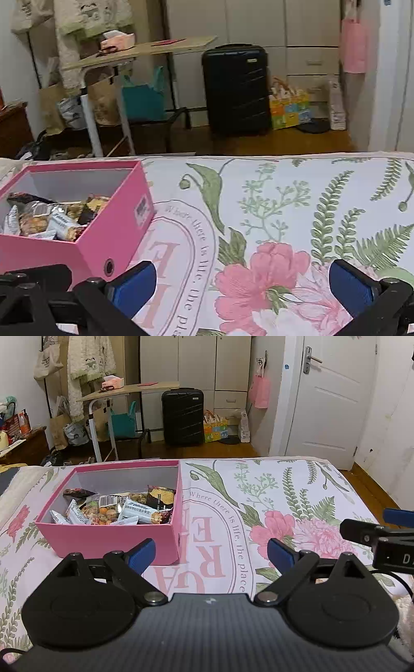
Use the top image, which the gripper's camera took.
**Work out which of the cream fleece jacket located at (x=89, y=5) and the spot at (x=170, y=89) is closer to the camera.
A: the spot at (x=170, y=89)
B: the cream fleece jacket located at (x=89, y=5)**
B

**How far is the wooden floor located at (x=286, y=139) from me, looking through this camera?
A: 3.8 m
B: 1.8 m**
B

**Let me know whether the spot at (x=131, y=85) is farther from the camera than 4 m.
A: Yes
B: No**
B

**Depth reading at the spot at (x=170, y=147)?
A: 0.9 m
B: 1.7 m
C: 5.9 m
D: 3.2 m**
B

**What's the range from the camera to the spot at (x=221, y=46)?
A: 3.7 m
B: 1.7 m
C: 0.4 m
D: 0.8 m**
B

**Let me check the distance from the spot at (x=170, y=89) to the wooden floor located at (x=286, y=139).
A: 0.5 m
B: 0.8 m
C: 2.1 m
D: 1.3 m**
B

